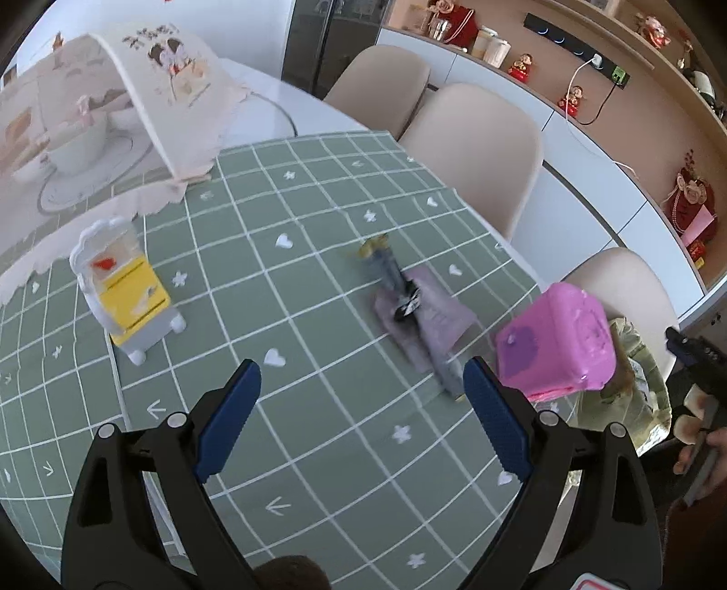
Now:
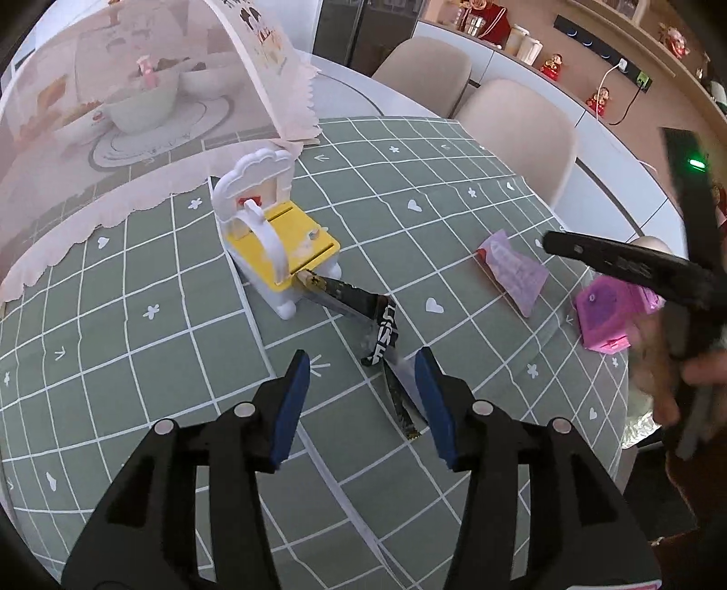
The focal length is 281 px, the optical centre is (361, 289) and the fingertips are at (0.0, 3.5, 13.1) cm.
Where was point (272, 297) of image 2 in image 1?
[120, 347]
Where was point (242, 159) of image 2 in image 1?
[82, 234]
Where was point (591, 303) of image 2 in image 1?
[509, 346]
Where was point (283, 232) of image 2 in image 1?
[128, 290]
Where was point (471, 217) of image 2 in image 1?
[358, 247]
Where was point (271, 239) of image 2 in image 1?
[97, 306]
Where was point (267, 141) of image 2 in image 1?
[161, 184]
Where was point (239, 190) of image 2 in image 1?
[88, 258]
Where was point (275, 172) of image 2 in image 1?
[114, 238]
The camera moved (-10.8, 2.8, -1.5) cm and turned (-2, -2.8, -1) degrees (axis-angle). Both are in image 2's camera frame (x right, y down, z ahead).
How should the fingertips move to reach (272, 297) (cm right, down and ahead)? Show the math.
In image 1: (120, 347)
Lens distortion: too large to triangulate
Estimated depth ≈ 16.4 cm
Right of the camera ≈ -5.4 cm
Down from the camera ≈ 0.4 cm
Offset = (right, down, depth) - fingertips = (-5.4, 0.4, 16.4) - (0.0, 3.5, 13.1) = (-5.4, -3.1, 3.3) cm
Between the fingers? no
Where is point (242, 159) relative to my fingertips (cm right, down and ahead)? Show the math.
In image 1: (82, 234)
Lens distortion: too large to triangulate
Estimated depth ≈ 13.1 cm
Right of the camera ≈ -6.5 cm
Down from the camera ≈ -7.1 cm
Offset = (right, down, depth) - fingertips = (-6.5, -7.1, 13.1) - (0.0, 3.5, 13.1) = (-6.5, -10.6, 0.0) cm
Between the fingers? no
